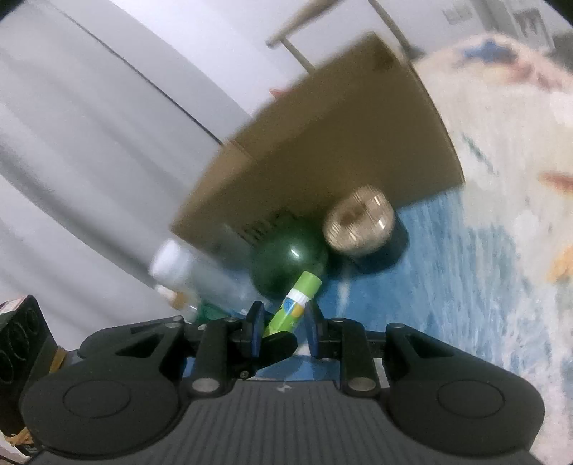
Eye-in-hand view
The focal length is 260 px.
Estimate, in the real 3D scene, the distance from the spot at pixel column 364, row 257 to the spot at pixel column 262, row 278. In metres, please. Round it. I get 0.09 m.
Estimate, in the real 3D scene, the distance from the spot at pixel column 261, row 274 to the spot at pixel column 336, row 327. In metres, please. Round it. I get 0.15 m.
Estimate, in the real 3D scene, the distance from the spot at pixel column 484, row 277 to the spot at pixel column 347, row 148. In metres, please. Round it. I get 0.14 m.
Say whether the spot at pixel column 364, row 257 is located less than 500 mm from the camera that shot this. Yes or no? yes
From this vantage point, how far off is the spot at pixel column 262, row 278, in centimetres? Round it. About 24 cm from the camera.
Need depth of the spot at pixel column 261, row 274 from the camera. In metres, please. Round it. Estimated at 0.24 m.
